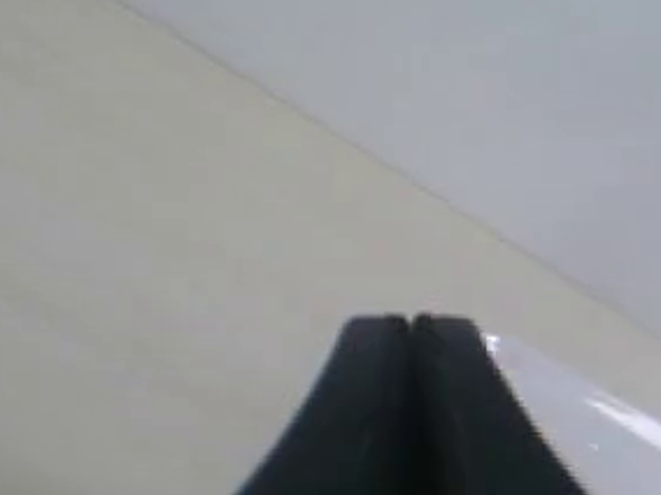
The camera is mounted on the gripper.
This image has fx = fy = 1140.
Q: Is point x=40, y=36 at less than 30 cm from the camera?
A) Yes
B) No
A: B) No
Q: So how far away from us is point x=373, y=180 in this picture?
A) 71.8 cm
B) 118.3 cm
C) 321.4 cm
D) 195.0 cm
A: A) 71.8 cm
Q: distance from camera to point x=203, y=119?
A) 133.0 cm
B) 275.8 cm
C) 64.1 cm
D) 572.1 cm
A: C) 64.1 cm
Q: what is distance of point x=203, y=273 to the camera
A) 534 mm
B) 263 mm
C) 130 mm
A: A) 534 mm
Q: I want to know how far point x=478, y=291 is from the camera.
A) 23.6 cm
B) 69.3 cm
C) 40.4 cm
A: B) 69.3 cm
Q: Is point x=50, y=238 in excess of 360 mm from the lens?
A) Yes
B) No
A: A) Yes
